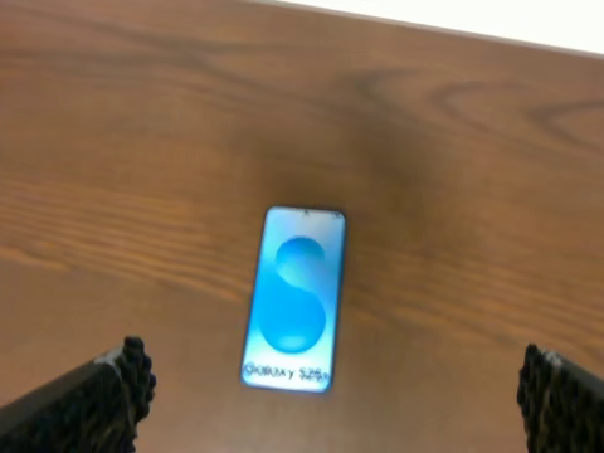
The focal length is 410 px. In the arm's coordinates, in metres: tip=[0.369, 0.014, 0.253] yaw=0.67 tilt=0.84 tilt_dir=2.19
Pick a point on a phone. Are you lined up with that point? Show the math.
Phone: pixel (287, 364)
Going straight down, the gripper lands at: (320, 386)
Gap right in the image ≈ -0.027 m
Gap up in the image ≈ 0.016 m
Image right, in the arm's axes = (cos(yaw), sin(yaw)) = (cos(0.67), sin(0.67)) = (0.784, 0.621)
Image up, in the arm's axes = (-sin(yaw), cos(yaw)) = (-0.621, 0.784)
Move = gap right * image right + gap up * image up = -0.027 * (0.784, 0.621) + 0.016 * (-0.621, 0.784) = (-0.031, -0.004) m
New position = tip + move = (0.369, 0.014) + (-0.031, -0.004) = (0.338, 0.010) m
Length of the move = sqrt((-0.031)^2 + (-0.004)^2) = 0.031 m
Lined up (within 0.02 m)? 0.031 >= 0.02, so no
